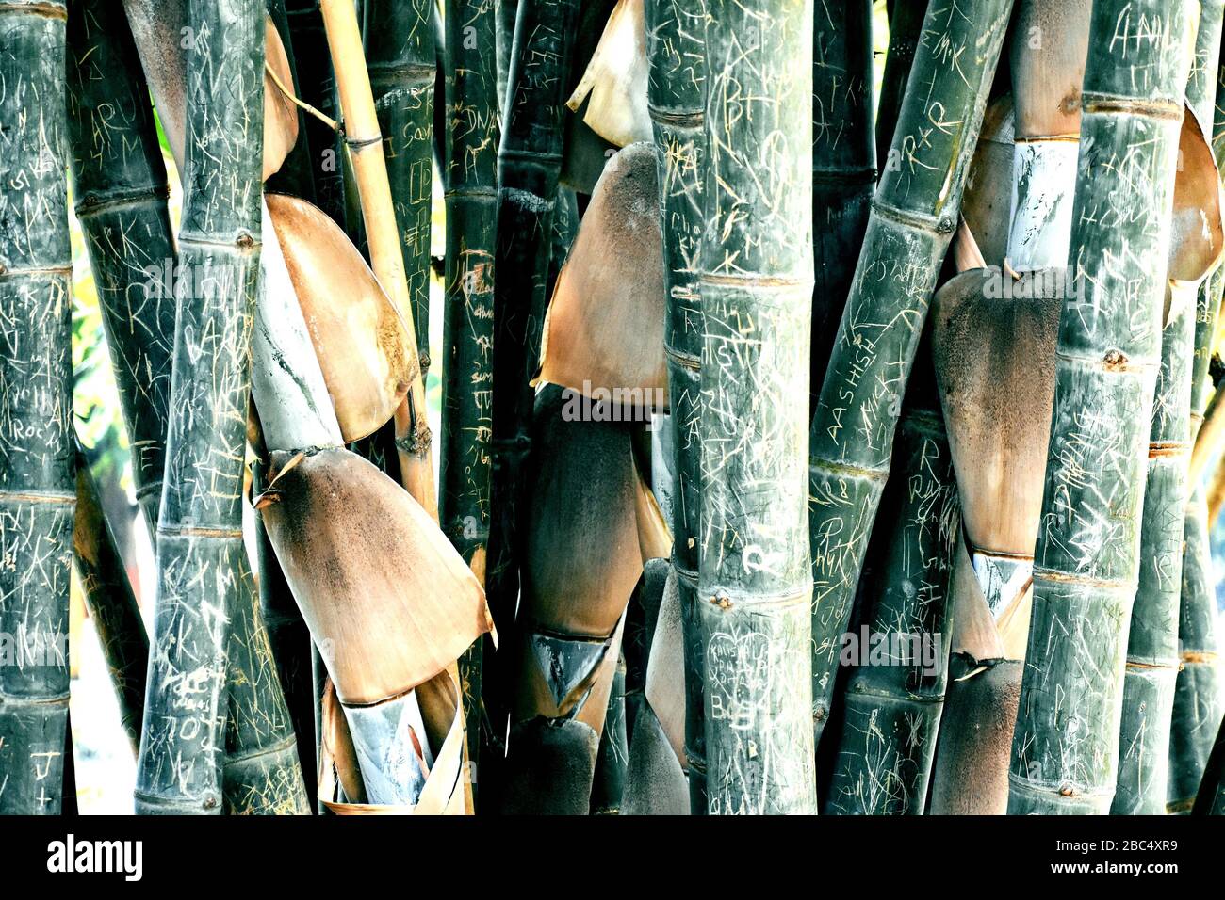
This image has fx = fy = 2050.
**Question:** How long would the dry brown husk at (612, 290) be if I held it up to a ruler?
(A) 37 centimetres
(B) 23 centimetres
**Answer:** B

